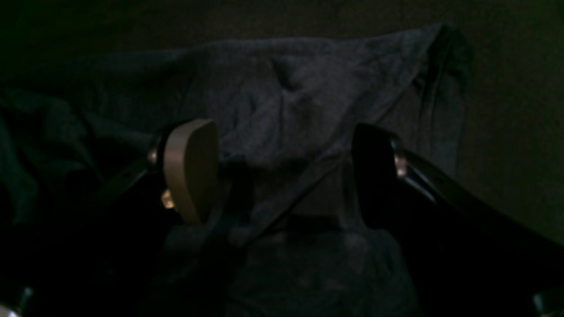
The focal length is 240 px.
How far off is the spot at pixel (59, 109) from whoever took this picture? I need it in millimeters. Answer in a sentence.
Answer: The depth is 180 mm.
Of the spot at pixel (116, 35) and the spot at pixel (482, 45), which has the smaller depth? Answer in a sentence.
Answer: The nearer one is the spot at pixel (482, 45).
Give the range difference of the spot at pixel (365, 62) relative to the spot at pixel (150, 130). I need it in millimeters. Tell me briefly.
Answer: Estimated -31 mm.
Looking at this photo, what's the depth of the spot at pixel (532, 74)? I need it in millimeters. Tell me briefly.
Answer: Approximately 152 mm.
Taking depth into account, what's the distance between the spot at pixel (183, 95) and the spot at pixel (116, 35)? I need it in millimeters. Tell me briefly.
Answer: Close to 79 mm.
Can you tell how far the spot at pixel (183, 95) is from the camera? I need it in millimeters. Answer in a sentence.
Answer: It's roughly 183 mm from the lens.
